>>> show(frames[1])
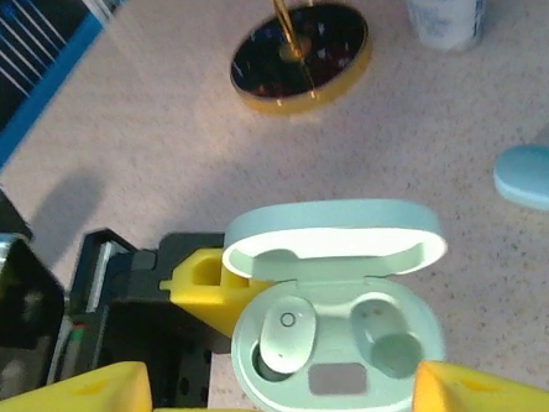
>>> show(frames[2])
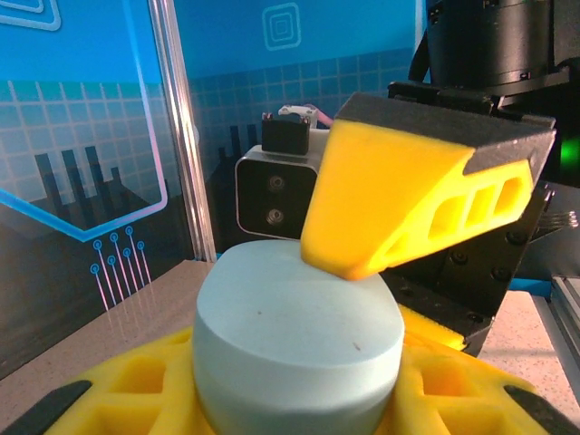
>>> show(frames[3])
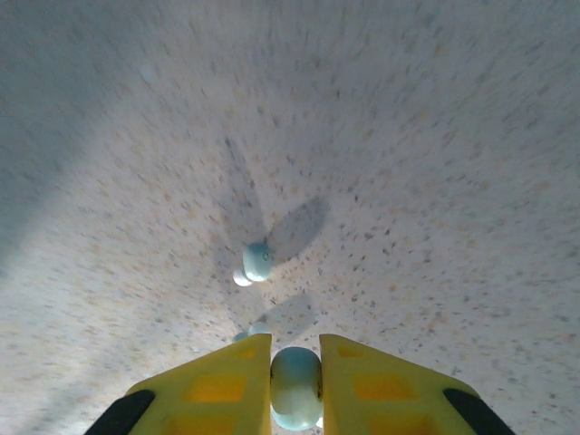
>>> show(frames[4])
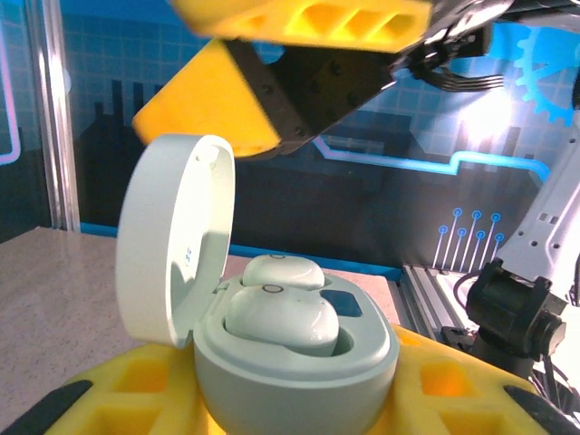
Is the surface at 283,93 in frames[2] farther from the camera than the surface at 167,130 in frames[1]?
yes

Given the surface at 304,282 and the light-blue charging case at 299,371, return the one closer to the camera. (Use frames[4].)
the light-blue charging case at 299,371

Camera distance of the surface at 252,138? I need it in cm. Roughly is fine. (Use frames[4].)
16 centimetres

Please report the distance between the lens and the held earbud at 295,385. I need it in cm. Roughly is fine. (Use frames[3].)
8 centimetres

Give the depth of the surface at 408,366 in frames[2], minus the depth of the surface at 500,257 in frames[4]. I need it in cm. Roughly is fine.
-31 centimetres

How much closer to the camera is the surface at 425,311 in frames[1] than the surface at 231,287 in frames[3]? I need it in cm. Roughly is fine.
7 centimetres

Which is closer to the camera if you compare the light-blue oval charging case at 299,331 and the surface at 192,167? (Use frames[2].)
the light-blue oval charging case at 299,331

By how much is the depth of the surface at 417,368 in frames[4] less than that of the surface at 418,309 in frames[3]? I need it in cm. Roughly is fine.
12 centimetres

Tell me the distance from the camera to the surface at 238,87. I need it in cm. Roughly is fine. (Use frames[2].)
73 centimetres

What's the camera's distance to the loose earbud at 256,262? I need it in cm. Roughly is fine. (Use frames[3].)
19 centimetres

